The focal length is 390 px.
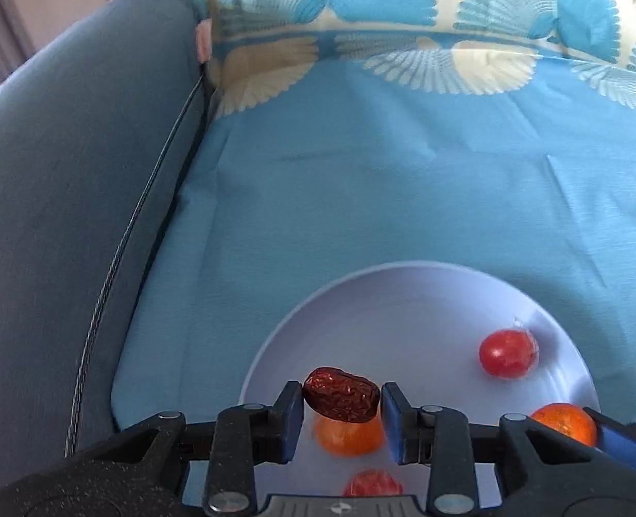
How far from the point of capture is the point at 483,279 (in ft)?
0.703

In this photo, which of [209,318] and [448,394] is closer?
[448,394]

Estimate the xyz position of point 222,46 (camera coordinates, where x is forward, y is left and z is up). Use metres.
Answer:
(0.429, 0.126, 0.273)

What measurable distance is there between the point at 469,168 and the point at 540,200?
2.68 inches

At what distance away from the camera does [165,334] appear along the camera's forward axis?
0.243 m

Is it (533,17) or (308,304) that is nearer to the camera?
(308,304)

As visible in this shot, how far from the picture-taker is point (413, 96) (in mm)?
382

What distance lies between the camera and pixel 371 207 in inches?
11.55

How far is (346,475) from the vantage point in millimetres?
173

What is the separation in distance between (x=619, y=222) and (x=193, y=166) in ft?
1.320

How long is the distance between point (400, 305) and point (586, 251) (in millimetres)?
167

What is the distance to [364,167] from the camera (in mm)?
321

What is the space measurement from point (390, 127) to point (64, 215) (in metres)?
0.288

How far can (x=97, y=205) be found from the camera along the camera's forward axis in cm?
23.3

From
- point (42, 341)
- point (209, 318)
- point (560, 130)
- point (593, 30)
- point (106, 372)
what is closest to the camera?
point (42, 341)

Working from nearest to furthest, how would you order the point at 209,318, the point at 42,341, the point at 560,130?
the point at 42,341 → the point at 209,318 → the point at 560,130

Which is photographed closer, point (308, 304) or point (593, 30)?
point (308, 304)

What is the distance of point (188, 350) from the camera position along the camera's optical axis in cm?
23.5

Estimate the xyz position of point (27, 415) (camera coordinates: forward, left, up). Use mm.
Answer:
(141, 151, -74)

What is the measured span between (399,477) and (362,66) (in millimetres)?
430

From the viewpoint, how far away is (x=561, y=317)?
0.723 feet

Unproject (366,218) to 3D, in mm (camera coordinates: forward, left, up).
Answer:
(287, -37, 30)

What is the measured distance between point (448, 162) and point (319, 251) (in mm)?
144
